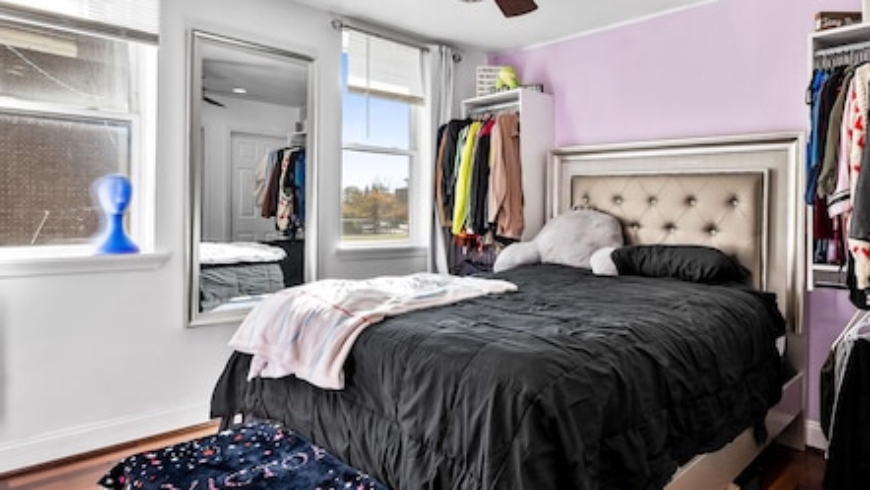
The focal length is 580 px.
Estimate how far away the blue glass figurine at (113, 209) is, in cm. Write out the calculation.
Edge pixels: (114, 173), (117, 255)
Actual size ≈ 38.7 cm
Apparent size = √((117 - 114)² + (255 - 173)²) = 82 px
Distance from the camera = focal length × actual size / apparent size = 580 × 38.7 / 82 = 273.7 cm
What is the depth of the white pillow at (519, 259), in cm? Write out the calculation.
Edge pixels: (494, 264), (539, 251)
Actual size ≈ 27.5 cm
Apparent size = √((539 - 494)² + (264 - 251)²) = 47 px
Distance from the camera = focal length × actual size / apparent size = 580 × 27.5 / 47 = 339.4 cm
